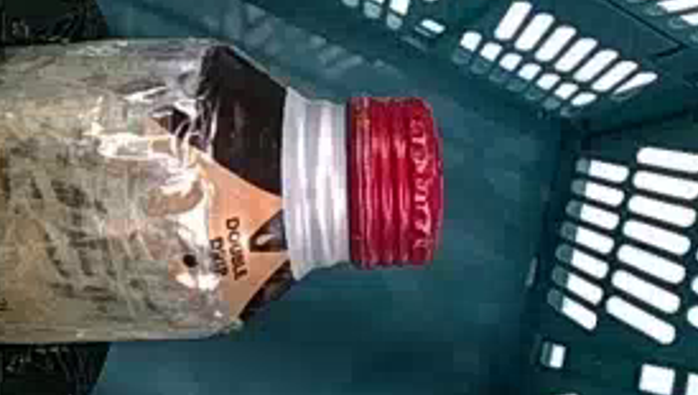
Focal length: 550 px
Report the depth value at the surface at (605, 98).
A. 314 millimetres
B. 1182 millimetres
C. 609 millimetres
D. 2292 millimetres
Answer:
A. 314 millimetres
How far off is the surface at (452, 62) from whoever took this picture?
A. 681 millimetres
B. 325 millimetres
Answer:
B. 325 millimetres
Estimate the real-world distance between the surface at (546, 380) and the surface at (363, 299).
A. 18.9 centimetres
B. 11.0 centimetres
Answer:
B. 11.0 centimetres
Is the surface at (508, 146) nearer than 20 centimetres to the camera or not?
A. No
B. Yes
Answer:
A. No
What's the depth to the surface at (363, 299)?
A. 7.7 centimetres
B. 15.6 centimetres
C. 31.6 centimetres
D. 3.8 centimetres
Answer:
C. 31.6 centimetres
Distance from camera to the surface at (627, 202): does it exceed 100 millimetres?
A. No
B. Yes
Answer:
B. Yes
